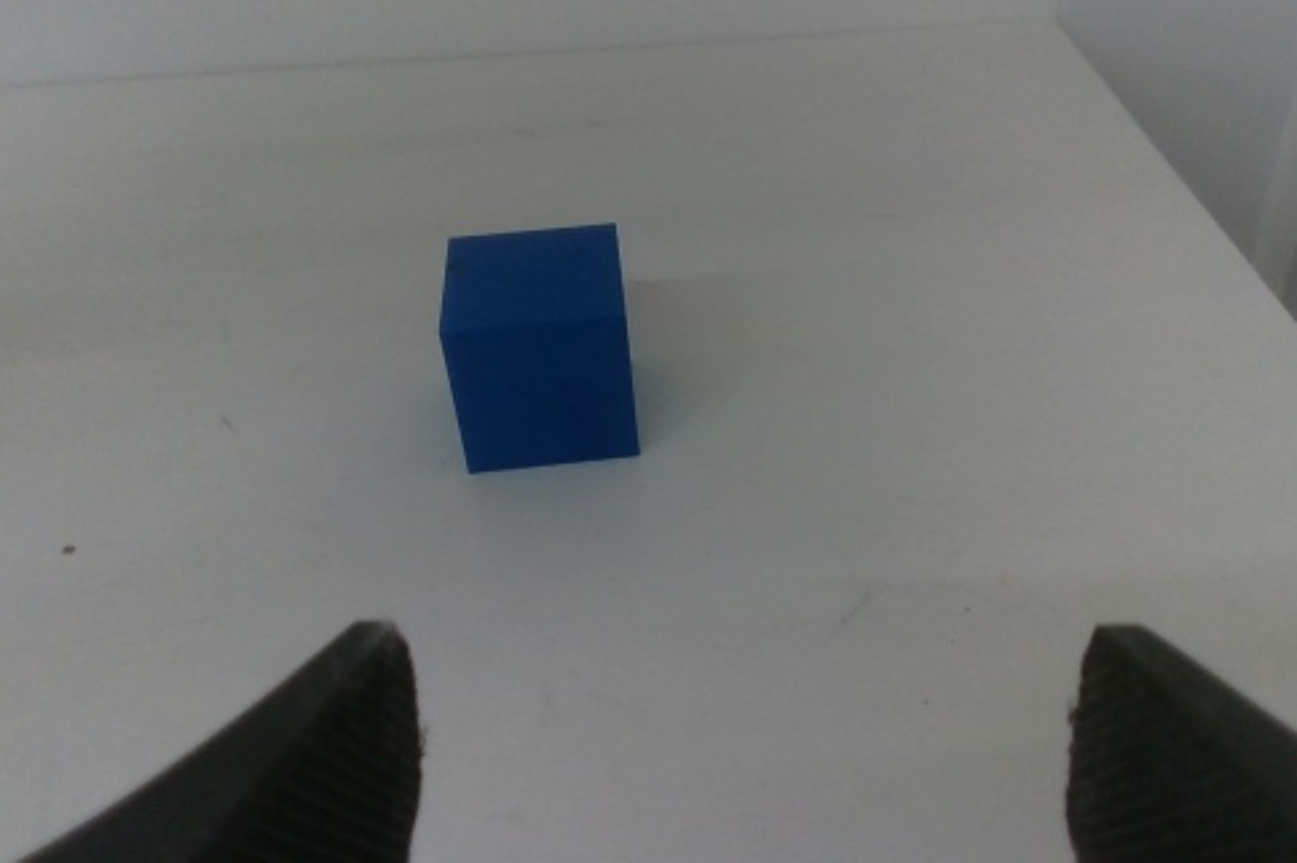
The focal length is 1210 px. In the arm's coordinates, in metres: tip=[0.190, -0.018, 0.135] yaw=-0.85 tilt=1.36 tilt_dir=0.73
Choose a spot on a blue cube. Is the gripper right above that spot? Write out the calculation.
Blue cube: pixel (531, 312)
Spot straight below the gripper: below the picture
Offset right in the picture ≈ -0.051 m
Offset up in the picture ≈ 0.204 m
Picture right, in the arm's axes = (cos(yaw), sin(yaw)) = (cos(-0.85), sin(-0.85)) = (0.660, -0.751)
Picture up, in the arm's axes = (-sin(yaw), cos(yaw)) = (0.751, 0.660)
Move = offset right · picture right + offset up · picture up = -0.051 · (0.660, -0.751) + 0.204 · (0.751, 0.660) = (0.120, 0.173) m
Goal = tip + move = (0.190, -0.018) + (0.120, 0.173) = (0.310, 0.155) m
Distance to move = √(0.120² + 0.173²) = 0.211 m
Lined up (within 0.02 m)? 0.211 ≥ 0.02, so no
